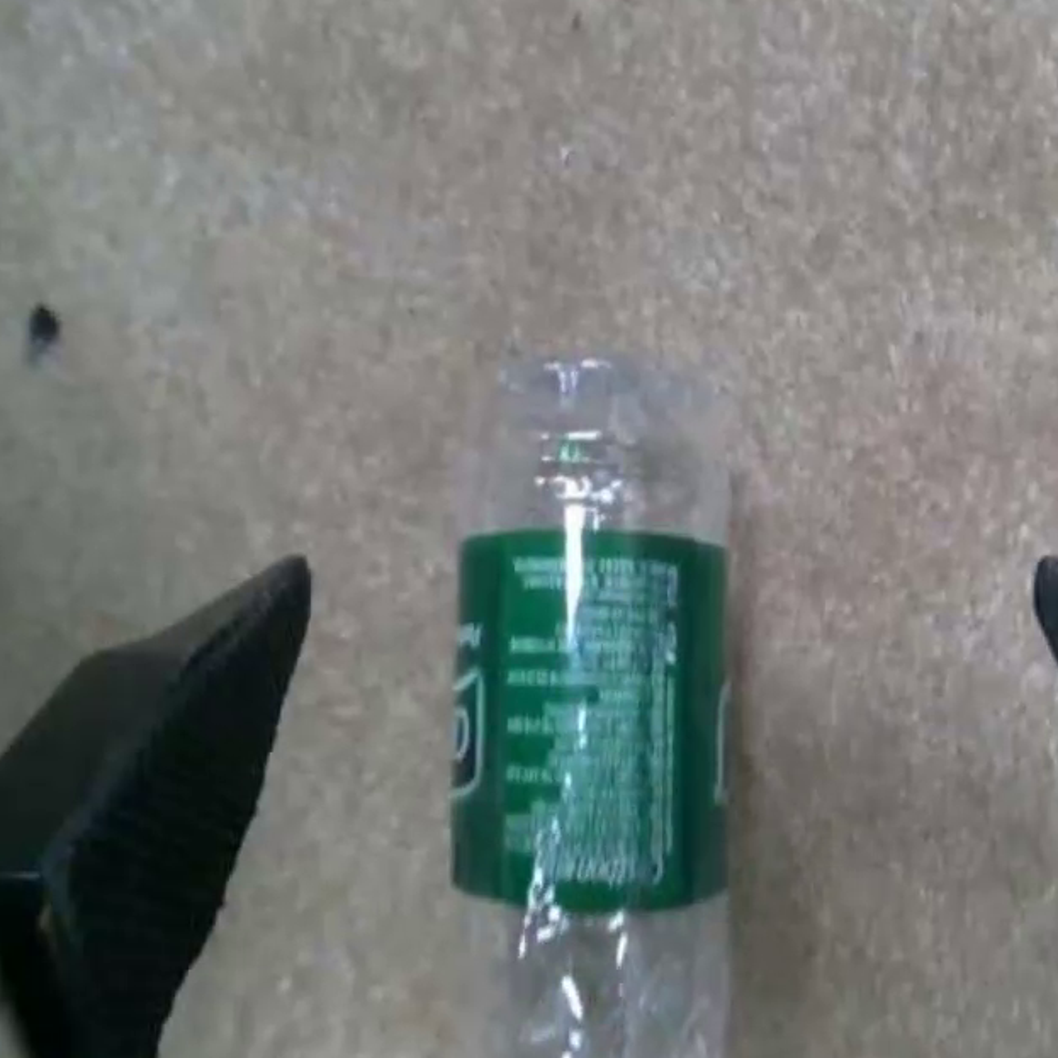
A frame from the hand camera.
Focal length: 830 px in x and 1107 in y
Prompt: How wide is the green label at x=588, y=802, so I know how far to open the claw in meters? Reply in plain English.
Response: Something like 0.056 m.

Prompt: camera to the green label at x=588, y=802 distance pls
In meters, please. Reply in plain English.
Response: Depth: 0.158 m.

